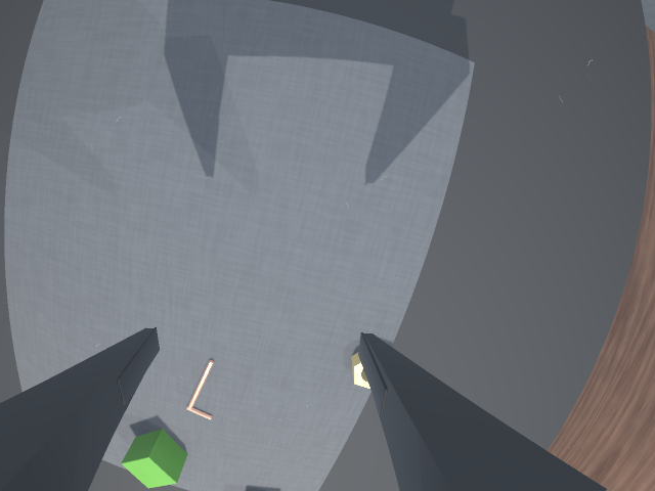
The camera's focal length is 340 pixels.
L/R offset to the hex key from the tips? Left 5.4 centimeters
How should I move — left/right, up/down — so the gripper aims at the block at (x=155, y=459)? Left 9.3 centimeters; down 15.4 centimeters
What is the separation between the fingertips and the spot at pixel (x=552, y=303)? 24.2 centimeters
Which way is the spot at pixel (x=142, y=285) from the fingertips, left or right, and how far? Left 8.7 centimeters
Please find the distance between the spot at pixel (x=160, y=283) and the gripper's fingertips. 11.9 centimeters
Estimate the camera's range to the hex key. 23.8 centimeters
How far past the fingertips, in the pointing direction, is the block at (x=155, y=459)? 6.2 centimeters
